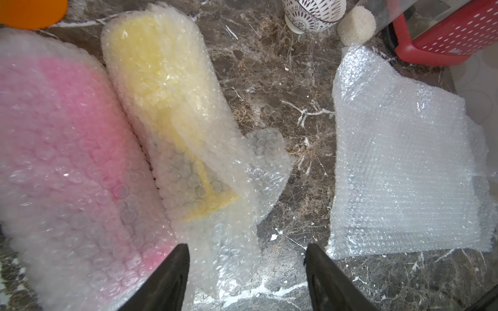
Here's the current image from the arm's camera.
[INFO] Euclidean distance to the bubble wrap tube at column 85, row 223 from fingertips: 109 millimetres.
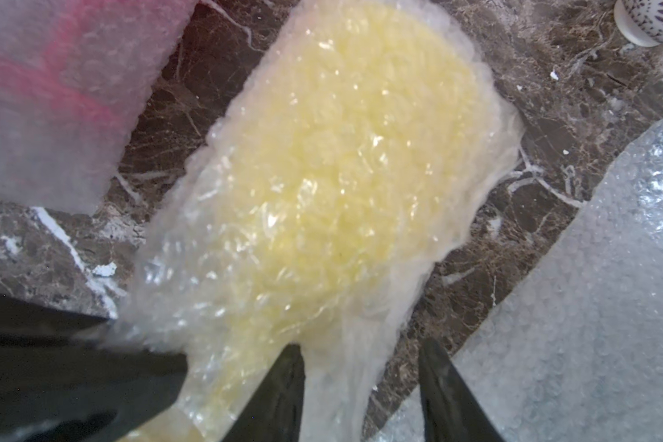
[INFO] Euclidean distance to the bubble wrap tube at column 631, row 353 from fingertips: 196 millimetres.
